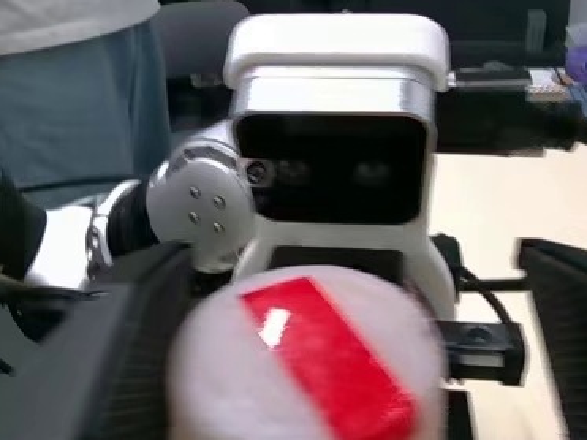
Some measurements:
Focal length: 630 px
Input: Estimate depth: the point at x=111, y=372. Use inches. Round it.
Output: 3 inches
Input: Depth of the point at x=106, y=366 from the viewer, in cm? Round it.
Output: 7 centimetres
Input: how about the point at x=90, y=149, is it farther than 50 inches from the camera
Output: no
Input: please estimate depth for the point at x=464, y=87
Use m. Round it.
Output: 0.13 metres
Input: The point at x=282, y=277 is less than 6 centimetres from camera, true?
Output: no
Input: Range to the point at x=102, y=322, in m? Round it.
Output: 0.07 metres
